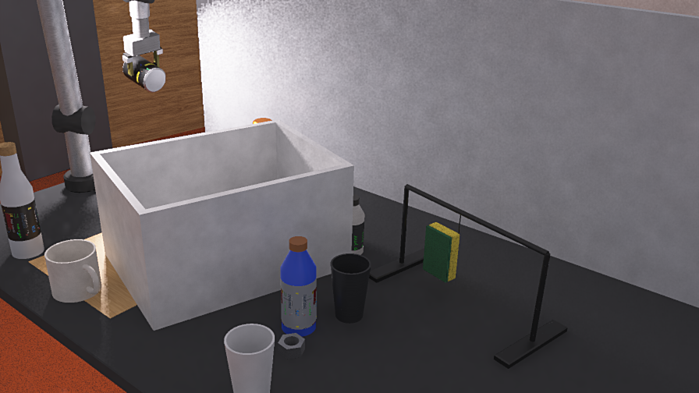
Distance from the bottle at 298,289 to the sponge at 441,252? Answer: approximately 0.28 meters
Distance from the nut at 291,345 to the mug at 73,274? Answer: approximately 0.42 meters
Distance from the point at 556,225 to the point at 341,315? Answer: approximately 0.50 meters
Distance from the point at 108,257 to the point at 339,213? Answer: approximately 0.47 meters
